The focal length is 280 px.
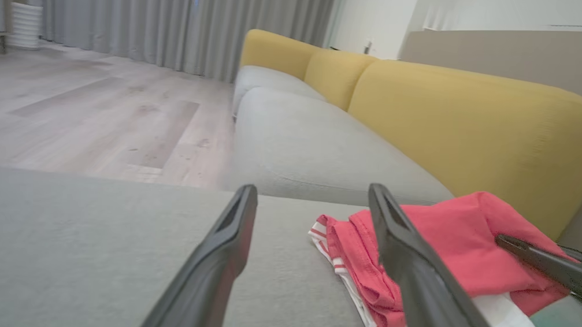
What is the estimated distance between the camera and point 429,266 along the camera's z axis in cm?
6.4

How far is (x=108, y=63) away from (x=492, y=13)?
3145 mm

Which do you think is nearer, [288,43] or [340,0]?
[288,43]

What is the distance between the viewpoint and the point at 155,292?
0.210 metres

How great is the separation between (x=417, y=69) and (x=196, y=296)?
1304 mm

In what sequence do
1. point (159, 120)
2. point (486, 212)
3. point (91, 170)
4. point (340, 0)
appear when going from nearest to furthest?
point (486, 212) < point (91, 170) < point (159, 120) < point (340, 0)

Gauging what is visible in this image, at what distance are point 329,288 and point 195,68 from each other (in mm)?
3603

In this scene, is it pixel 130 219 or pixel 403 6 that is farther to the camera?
pixel 403 6

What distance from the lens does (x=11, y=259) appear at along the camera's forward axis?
0.210 m

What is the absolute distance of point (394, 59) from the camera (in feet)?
6.026

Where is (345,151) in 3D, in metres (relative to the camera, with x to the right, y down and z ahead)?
(0.144, -0.031, 0.734)

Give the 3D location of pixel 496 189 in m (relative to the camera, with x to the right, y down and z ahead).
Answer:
(0.524, 0.067, 0.676)

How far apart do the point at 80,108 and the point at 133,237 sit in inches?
64.70

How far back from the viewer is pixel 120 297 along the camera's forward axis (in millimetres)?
199

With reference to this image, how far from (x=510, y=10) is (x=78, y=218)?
188.8 centimetres

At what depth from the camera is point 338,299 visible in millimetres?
238

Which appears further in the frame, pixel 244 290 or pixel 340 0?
pixel 340 0

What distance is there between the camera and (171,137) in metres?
1.491

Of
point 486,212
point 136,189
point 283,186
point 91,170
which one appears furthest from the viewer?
point 91,170

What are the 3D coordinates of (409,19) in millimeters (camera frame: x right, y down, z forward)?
(746, -911, 1738)

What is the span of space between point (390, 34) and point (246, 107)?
133.3 cm

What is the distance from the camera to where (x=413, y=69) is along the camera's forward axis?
1.184m

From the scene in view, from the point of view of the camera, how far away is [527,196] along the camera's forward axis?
650 mm
